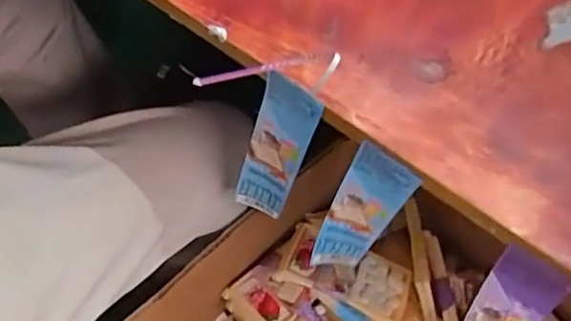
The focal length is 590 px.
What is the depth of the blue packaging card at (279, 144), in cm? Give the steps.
Edge pixels: (297, 84), (251, 207)
True span ≈ 8.5 cm
Span in the image = √((297 - 251)² + (207 - 84)²) = 131 px
Depth = focal length × true span / span in the image = 590 × 8.5 / 131 = 38.3 cm
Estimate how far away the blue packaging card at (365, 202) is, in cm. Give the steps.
Edge pixels: (375, 145), (314, 265)
True span ≈ 8.8 cm
Span in the image = √((375 - 314)² + (265 - 145)²) = 135 px
Depth = focal length × true span / span in the image = 590 × 8.8 / 135 = 38.5 cm
